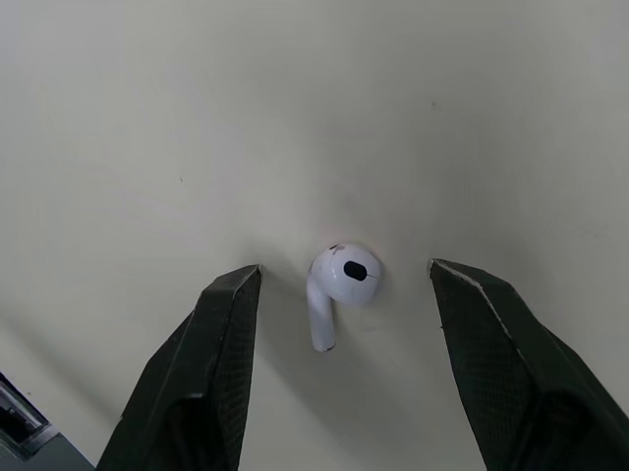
If I'm looking through this camera, how far away is the point at (454,84)? In cm, please. Roughly is fine.
9 cm.

Calculate the distance from the point at (454,84) to the point at (471,290). In cm, please. Roughly is fine.
5 cm.

Could you figure out which of the point at (471,290) and the point at (83,382) is farther away?
The point at (83,382).

